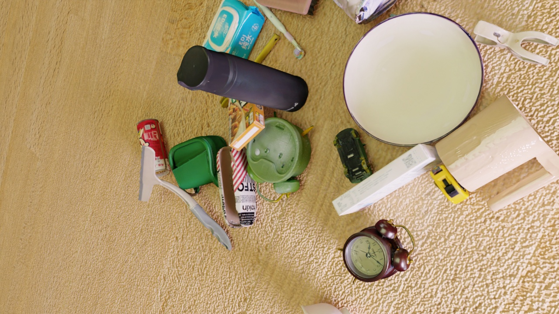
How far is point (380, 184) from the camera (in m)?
0.575
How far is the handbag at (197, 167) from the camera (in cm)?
84.9
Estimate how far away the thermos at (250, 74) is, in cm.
65.7
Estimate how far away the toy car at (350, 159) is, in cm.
64.9
